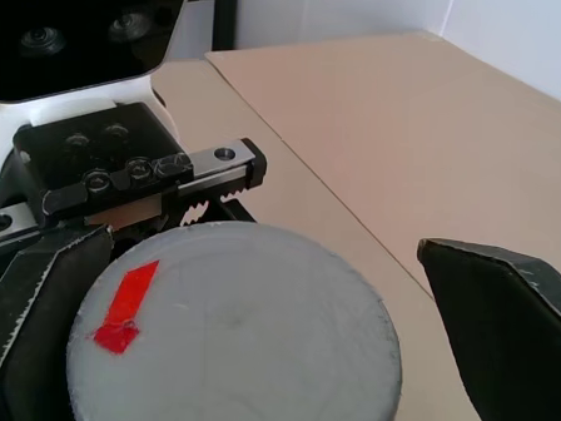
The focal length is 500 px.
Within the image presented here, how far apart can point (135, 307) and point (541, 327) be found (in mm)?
57

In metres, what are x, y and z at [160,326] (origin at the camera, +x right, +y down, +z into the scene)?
(-0.017, 0.017, 0.071)

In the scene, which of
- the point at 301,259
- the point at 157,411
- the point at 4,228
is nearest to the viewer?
the point at 157,411

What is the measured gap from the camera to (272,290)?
79 millimetres

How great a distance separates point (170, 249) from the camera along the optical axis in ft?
0.270

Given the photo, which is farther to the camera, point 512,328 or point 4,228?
point 4,228

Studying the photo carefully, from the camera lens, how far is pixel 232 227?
0.288ft

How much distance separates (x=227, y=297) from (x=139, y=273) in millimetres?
15

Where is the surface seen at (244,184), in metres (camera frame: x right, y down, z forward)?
(-0.011, -0.008, 0.146)

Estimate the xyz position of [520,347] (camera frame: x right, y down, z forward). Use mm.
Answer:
(35, 20, 75)

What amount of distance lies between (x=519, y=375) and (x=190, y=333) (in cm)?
4.8

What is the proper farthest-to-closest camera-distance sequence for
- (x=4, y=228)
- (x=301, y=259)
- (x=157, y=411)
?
(x=4, y=228)
(x=301, y=259)
(x=157, y=411)

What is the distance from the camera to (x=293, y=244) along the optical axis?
0.282ft

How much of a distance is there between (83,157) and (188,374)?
0.237ft

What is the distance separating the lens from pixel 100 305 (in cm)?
7.3

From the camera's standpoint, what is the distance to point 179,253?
0.268ft

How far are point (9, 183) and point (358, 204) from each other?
0.357m

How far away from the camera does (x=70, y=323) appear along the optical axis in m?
0.074

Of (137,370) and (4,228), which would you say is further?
(4,228)

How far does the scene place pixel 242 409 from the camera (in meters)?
0.064

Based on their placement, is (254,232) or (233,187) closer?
(254,232)

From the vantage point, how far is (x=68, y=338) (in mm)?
72
